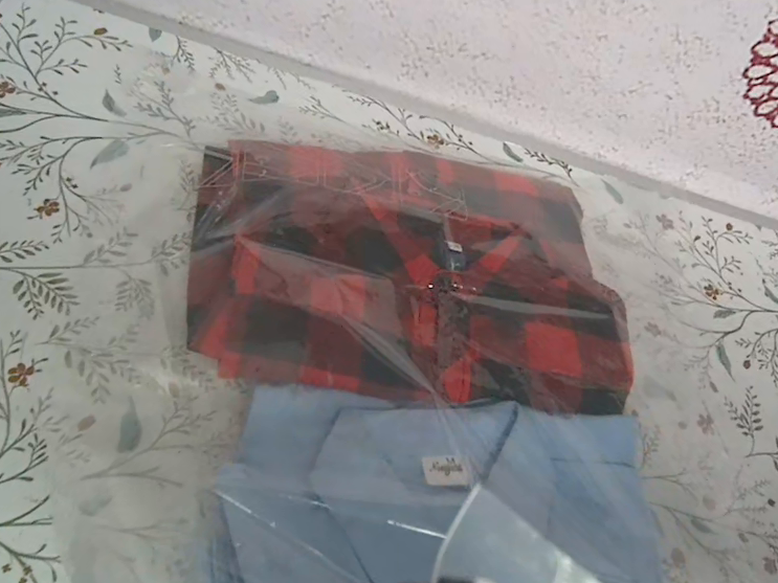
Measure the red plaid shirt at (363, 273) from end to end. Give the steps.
True span ~ 32.0 cm
Edges: (192, 260), (613, 292)
Span in pixels = sqrt((613 - 192)**2 + (292 - 260)**2) = 422 px
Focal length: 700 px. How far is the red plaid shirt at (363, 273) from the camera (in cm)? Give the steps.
Distance from the camera = focal length * true span / span in pixels = 700 * 32.0 / 422 = 53.1 cm
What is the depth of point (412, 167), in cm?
56.6
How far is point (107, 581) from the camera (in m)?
0.362
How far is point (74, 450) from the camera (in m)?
0.390
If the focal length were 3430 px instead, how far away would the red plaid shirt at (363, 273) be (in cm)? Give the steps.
Distance from the camera = focal length * true span / span in pixels = 3430 * 32.0 / 422 = 260.1 cm
